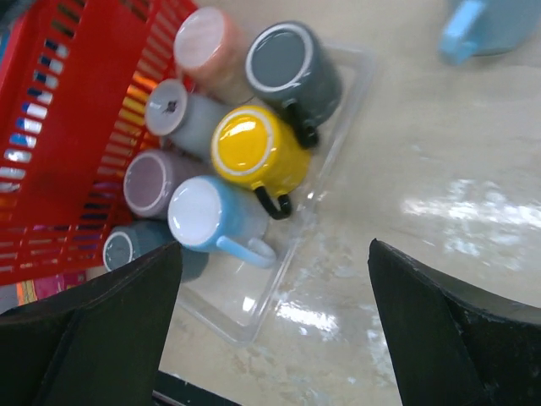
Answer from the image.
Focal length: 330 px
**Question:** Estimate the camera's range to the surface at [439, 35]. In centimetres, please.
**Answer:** That's 35.0 centimetres.

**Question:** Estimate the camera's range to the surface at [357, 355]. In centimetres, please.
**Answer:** That's 35.2 centimetres.

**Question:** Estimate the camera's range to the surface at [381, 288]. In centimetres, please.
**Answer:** That's 13.0 centimetres.

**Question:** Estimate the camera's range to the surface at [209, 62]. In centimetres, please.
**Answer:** That's 37.1 centimetres.

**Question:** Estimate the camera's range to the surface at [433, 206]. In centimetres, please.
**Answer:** That's 33.6 centimetres.

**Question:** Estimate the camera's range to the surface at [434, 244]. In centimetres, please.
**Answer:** That's 33.1 centimetres.

